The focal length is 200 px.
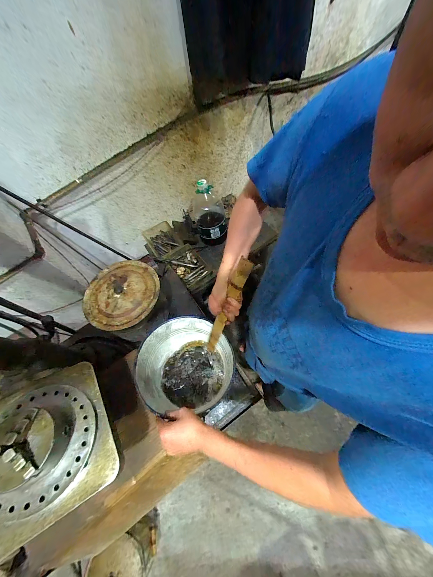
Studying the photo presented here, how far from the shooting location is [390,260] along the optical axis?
172 mm

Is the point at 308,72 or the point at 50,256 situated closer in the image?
the point at 50,256

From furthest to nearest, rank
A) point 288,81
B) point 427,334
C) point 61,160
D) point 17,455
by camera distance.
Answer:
point 288,81 > point 61,160 > point 17,455 > point 427,334

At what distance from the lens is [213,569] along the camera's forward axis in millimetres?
970

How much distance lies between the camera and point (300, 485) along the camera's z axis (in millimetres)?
279

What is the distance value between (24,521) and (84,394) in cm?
20.2

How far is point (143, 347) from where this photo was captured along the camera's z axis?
0.531 metres

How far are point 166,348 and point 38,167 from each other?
0.918 meters

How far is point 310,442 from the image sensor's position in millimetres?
1118

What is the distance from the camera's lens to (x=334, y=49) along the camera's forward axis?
1.298 m

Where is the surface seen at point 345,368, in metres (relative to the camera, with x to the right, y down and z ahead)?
(0.149, 0.092, 0.232)

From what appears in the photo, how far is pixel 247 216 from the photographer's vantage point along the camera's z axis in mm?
444

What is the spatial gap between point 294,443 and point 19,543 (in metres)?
1.183

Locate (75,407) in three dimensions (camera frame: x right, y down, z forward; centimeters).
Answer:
(-31.3, 26.5, 44.7)

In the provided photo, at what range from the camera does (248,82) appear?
106.5 centimetres

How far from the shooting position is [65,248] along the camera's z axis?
1.092 metres

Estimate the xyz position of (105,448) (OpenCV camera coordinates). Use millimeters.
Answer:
(-233, 337, 423)

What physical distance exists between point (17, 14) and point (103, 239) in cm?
83.7

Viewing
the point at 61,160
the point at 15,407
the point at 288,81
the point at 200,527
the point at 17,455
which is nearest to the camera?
the point at 17,455

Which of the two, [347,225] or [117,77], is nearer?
[347,225]

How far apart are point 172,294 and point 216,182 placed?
103.3cm

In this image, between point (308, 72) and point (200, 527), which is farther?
point (308, 72)

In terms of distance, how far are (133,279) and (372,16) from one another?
2201mm
